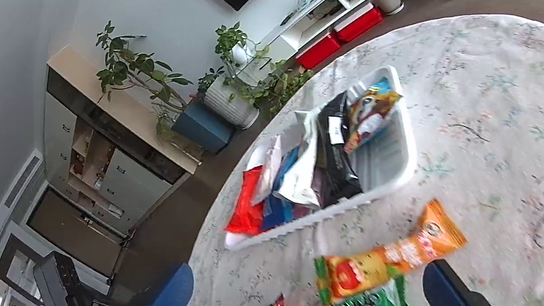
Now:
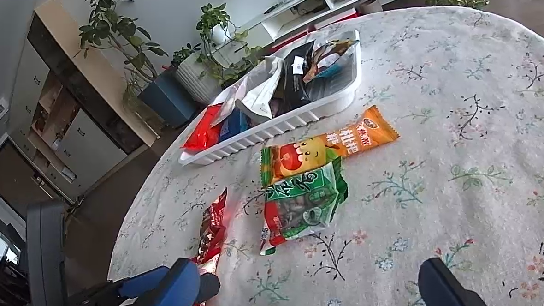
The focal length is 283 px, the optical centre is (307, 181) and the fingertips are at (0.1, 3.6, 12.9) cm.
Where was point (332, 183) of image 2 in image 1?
out of view
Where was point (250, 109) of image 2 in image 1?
[291, 199]
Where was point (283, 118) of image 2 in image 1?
[331, 211]
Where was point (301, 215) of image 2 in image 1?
out of view
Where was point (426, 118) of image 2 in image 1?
[495, 211]
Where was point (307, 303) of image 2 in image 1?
out of view
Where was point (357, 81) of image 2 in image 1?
[409, 160]
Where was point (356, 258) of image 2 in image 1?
out of view
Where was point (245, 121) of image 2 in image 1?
[289, 204]
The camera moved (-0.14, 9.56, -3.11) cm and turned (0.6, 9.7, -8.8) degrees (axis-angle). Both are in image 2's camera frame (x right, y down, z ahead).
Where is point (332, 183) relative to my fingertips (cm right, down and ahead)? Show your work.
In image 1: out of view, so can't triangulate
Depth ~ 21.2 cm
Right of the camera = (x - centre x) * depth / focal length = (332 - 307) * 21.2 / 283 = 1.9 cm
Down from the camera = (y - centre y) * depth / focal length = (183 - 181) * 21.2 / 283 = 0.1 cm
Offset = (right, down, depth) - fingertips = (1.9, 0.1, 21.2) - (0.1, 3.6, 12.9) = (1.8, -3.5, 8.3) cm
If I closed now, would that point be between the fingertips? no
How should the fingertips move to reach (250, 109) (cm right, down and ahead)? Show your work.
In image 1: (291, 199)
Lens distortion: small
With the camera's turn undone = (291, 199) rotated by (-0.6, -9.7, 8.8) degrees = (239, 196)
Shift in y = 196 - 109 = 87 px
Pixels from centre = 196 - 181 = 15 px
Depth = (focal length * move down - pixels from centre * move ahead) / shift = (283 * 9.56 - 15 * (-3.11)) / 87 = (2705.48 - (-46.65)) / 87 = 2752.13 / 87 = 31.6 cm
Right of the camera ~ -6.6 cm
Down from the camera ~ -8.4 cm
Offset = (right, down, depth) - fingertips = (-6.6, -8.4, 31.6) - (0.1, 3.6, 12.9) = (-6.7, -12.0, 18.7) cm
If I closed now, would that point be between the fingertips? no
